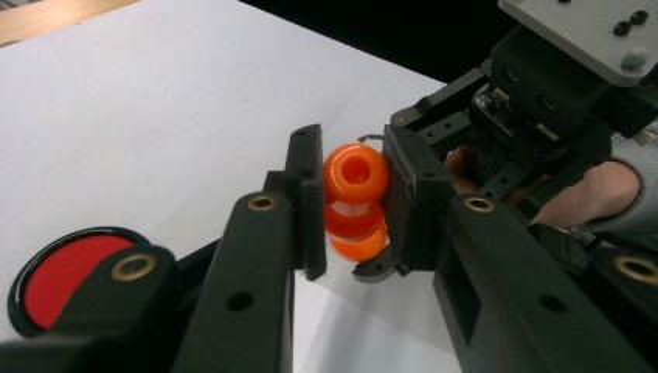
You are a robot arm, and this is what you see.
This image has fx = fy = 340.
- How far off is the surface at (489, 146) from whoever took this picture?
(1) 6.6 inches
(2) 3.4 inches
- (1) 6.6 inches
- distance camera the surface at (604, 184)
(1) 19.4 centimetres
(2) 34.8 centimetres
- (1) 19.4 centimetres
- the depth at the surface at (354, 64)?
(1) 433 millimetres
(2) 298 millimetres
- (1) 433 millimetres
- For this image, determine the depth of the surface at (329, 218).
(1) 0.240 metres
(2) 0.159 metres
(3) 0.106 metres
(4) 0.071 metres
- (3) 0.106 metres
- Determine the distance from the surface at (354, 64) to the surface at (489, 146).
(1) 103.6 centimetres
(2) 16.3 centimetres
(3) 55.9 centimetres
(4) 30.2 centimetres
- (4) 30.2 centimetres
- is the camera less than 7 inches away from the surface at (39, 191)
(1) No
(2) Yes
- (1) No
